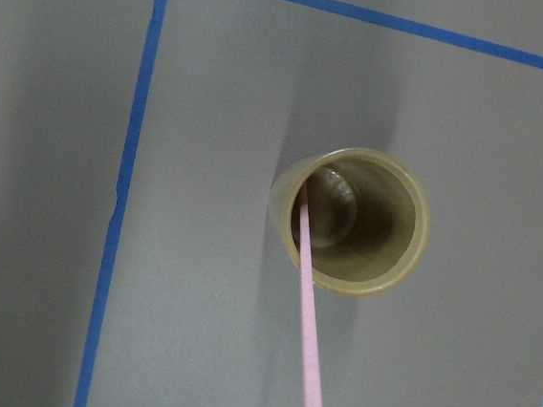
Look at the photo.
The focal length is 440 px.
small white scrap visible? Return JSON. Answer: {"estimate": false}
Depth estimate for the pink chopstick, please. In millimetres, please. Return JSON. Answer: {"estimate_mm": 200}
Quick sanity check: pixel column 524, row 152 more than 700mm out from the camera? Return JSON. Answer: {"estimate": false}
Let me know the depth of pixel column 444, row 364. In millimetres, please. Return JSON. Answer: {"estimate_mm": 385}
